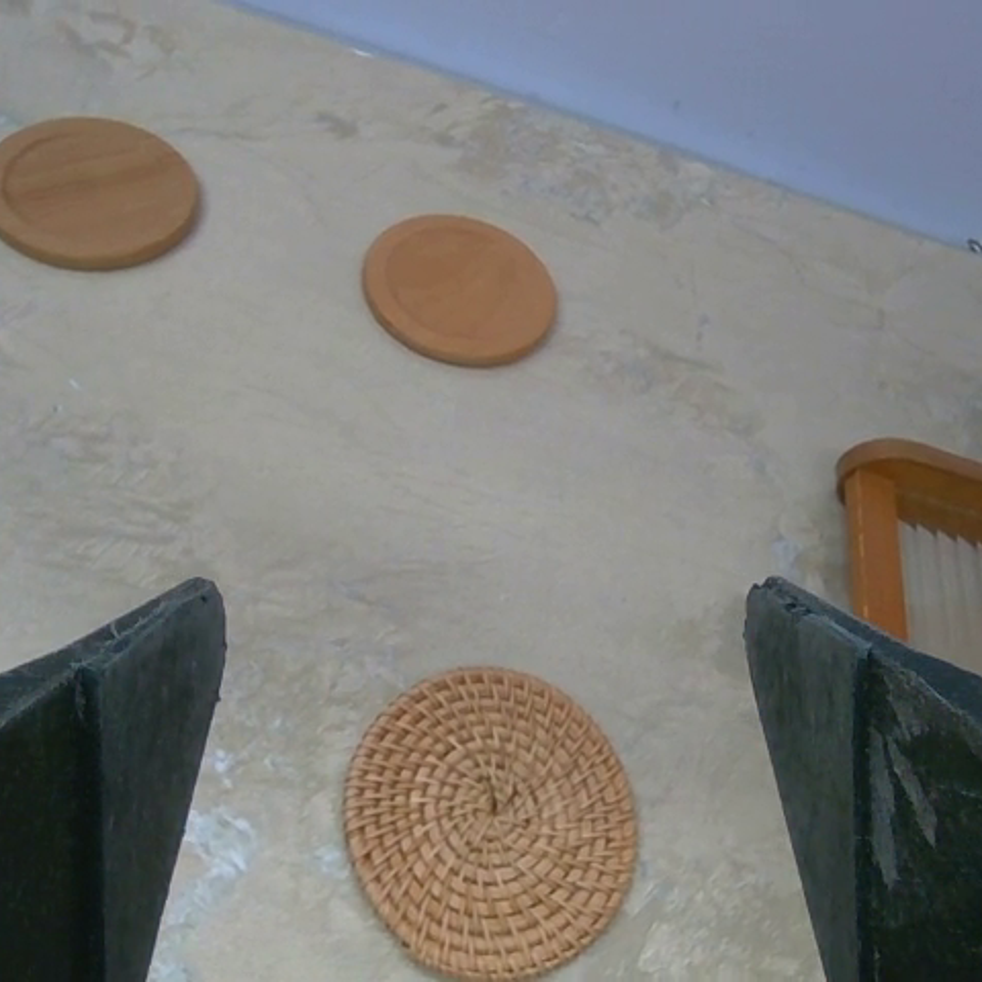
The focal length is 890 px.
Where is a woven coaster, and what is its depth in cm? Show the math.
Location: (492, 833)
Edges: (344, 824), (635, 824)
Size in the image = 635 - 344 = 291 px
True size ≈ 9.7 cm
Depth = focal length × true size / size in the image = 890 × 9.7 / 291 = 29.7 cm
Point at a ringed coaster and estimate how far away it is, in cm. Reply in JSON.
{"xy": [88, 189], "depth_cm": 38.6}
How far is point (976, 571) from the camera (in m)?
0.397
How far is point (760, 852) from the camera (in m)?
0.310
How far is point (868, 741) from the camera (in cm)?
10.2
